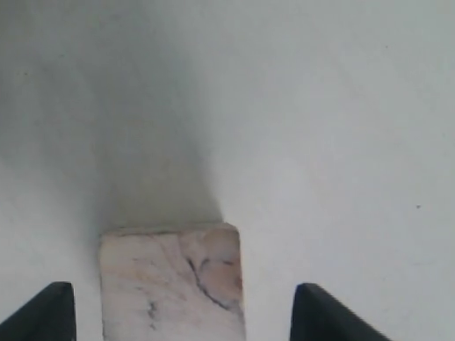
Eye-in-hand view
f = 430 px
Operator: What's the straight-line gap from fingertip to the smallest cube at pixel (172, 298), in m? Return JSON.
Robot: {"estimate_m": 0.004}
